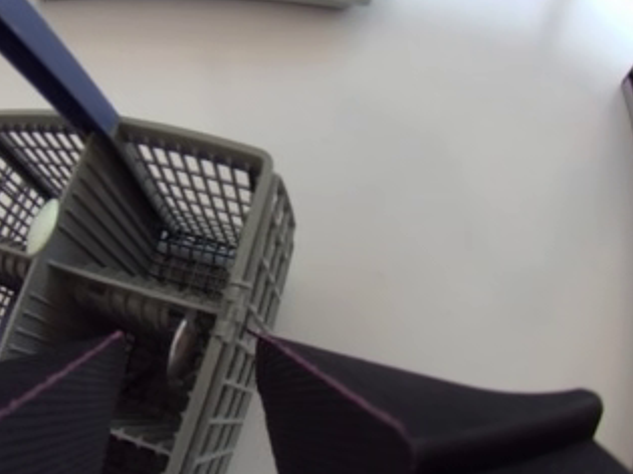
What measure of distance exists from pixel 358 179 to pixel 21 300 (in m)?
0.214

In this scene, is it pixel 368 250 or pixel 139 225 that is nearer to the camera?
pixel 139 225

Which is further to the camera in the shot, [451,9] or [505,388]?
[451,9]

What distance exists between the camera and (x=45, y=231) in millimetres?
144

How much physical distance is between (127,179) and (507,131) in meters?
0.266

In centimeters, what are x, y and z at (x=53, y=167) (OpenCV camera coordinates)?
(-13.0, -3.5, 19.8)

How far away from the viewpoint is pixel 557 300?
271 millimetres

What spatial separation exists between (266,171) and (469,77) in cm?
24.6

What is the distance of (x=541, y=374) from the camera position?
25.3 cm

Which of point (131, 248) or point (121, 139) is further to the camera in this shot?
point (131, 248)

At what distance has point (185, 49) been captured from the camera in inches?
13.05

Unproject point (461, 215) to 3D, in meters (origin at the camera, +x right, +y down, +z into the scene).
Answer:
(0.096, -0.013, 0.288)

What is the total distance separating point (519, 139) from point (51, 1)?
448 mm

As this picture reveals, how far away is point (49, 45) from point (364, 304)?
8.29 inches

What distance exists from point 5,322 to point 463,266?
0.265m

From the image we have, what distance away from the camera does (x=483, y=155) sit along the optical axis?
30.6 centimetres

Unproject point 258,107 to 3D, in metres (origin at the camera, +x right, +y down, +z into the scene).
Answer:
(-0.039, -0.091, 0.311)

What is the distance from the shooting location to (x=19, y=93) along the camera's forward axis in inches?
12.35

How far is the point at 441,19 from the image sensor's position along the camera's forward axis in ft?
1.165

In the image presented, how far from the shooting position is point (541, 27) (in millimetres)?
362

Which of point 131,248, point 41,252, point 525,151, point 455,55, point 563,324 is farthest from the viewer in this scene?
point 455,55

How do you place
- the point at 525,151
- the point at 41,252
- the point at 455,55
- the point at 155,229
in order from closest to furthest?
the point at 41,252
the point at 155,229
the point at 525,151
the point at 455,55

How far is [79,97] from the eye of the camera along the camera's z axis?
5.34 inches
